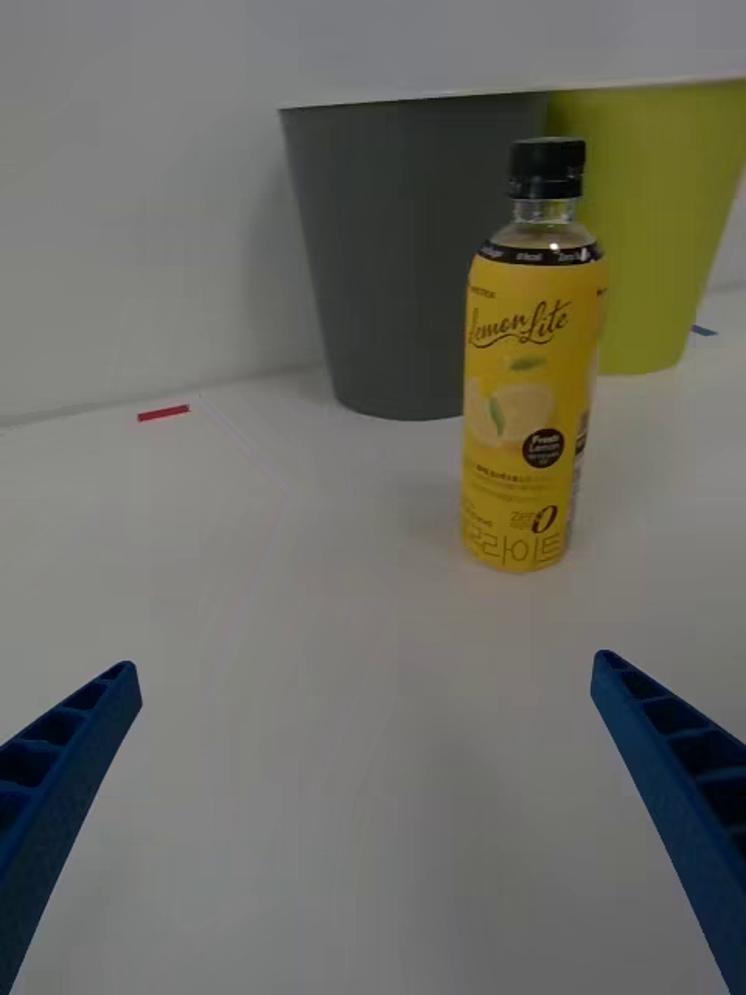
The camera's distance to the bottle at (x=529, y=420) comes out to 28.8 centimetres.
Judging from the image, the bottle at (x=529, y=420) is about 20.6 centimetres long.
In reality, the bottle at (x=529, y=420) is 6.0 centimetres wide.
